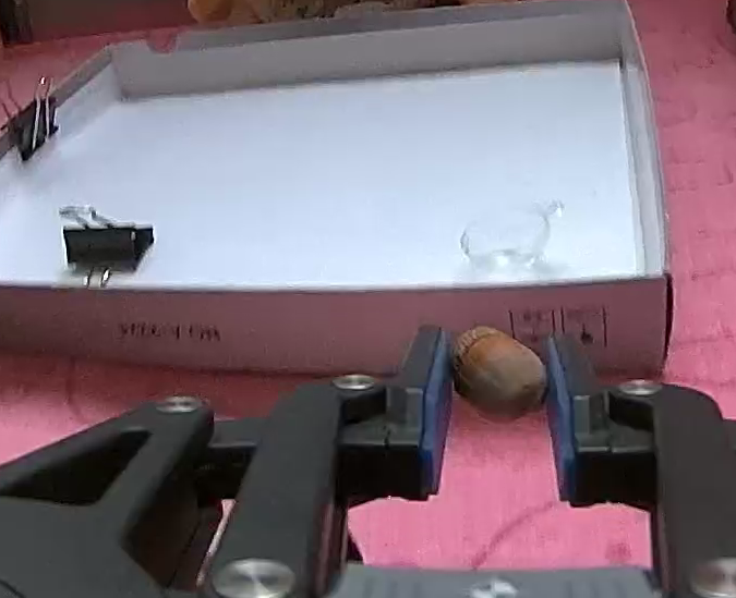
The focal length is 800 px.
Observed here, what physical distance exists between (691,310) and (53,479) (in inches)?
8.21

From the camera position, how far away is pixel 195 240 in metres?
0.329

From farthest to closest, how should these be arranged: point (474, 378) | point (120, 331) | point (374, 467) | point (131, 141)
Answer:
point (131, 141) → point (120, 331) → point (474, 378) → point (374, 467)

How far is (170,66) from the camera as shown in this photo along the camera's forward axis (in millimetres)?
452

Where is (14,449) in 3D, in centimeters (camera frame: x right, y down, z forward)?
(-11.8, 5.3, 25.1)

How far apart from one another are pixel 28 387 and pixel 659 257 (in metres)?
0.215

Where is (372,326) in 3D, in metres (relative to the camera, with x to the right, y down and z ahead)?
(0.001, 0.008, 0.235)

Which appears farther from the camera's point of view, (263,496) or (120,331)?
(120,331)

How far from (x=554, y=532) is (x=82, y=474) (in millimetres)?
139

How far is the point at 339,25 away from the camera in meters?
0.417

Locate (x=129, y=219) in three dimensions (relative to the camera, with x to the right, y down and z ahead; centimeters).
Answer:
(-10.7, -3.2, 35.1)

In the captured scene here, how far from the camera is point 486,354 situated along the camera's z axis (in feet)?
0.464

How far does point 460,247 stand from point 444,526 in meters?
0.118

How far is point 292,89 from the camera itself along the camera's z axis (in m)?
0.429

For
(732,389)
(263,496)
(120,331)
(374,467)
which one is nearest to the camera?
(263,496)

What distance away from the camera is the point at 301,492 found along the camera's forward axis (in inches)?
3.04

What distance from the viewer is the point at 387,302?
22.7cm

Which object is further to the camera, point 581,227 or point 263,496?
point 581,227

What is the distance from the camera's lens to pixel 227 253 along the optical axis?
0.317 m

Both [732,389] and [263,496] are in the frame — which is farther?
[732,389]

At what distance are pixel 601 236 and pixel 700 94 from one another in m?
0.124

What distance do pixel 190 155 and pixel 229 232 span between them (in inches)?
3.16

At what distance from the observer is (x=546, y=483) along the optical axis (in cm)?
20.6
